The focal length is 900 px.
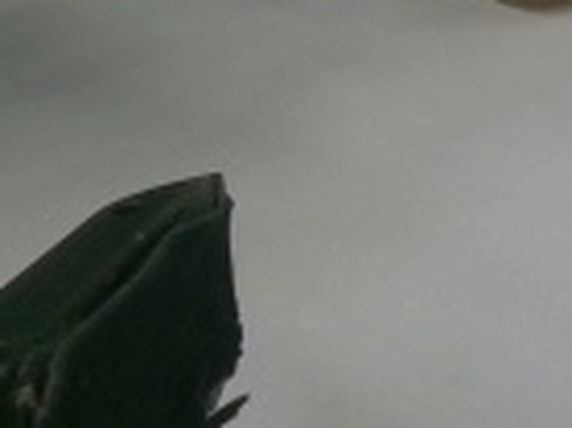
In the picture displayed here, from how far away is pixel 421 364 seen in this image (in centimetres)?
18.9

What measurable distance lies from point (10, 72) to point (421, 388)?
17.8 centimetres

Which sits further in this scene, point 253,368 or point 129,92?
point 129,92

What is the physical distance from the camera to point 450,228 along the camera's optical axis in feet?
0.712

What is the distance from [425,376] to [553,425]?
0.029 m

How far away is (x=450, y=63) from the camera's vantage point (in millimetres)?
268

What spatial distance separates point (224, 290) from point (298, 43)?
20.3cm

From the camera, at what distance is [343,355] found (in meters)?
0.195

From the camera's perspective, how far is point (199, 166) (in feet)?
0.823

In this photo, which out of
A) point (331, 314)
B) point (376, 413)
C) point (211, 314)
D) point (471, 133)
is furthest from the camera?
point (471, 133)

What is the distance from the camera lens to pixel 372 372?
19.1 centimetres

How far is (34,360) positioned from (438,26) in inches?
9.25

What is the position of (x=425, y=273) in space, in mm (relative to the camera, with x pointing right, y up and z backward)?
(33, -14, -208)

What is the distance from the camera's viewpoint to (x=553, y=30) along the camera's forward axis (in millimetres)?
271

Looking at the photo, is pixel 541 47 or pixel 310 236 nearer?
pixel 310 236

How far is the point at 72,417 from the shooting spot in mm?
72

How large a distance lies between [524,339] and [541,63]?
10.5 cm

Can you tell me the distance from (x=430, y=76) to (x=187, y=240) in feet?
0.619

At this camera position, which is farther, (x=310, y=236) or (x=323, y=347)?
(x=310, y=236)

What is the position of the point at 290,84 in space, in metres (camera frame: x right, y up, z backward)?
(0.002, 0.039, -0.273)

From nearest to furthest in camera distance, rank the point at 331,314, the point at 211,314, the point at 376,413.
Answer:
1. the point at 211,314
2. the point at 376,413
3. the point at 331,314

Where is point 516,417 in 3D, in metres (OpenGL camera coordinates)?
(0.046, -0.041, -0.175)

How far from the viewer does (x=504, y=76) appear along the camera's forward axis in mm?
259
